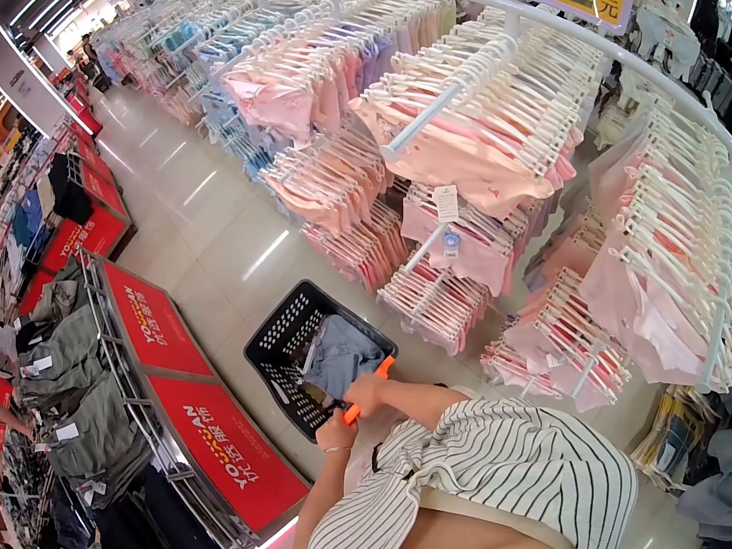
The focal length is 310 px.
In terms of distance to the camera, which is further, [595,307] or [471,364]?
[471,364]

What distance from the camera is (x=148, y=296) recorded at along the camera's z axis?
142.7cm

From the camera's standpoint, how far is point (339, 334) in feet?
3.99

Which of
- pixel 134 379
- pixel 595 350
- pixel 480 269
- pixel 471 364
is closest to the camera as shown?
pixel 595 350

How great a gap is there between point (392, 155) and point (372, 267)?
648 millimetres

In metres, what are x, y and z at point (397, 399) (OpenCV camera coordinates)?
(0.052, 0.211, 0.500)

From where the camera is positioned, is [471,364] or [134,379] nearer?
[134,379]

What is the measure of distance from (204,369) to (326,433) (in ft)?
3.47

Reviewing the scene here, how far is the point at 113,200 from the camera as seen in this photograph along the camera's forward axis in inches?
78.81

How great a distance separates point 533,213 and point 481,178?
14.24 inches

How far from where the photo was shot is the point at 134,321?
109.5 centimetres

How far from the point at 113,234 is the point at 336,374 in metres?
2.15

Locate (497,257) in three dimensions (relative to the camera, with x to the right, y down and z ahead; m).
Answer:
(0.286, -0.037, 0.641)

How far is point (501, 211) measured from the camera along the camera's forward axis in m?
0.44

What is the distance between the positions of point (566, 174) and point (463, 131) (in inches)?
5.88

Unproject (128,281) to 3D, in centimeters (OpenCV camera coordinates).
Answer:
(-129.0, 3.8, 134.5)

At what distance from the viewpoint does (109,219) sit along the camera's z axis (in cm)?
184.6

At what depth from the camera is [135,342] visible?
0.99m

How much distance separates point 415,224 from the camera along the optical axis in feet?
2.65

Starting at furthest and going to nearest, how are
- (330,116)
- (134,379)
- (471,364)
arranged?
(471,364) → (134,379) → (330,116)

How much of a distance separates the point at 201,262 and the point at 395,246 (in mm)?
1514

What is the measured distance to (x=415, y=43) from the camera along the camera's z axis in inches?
21.64
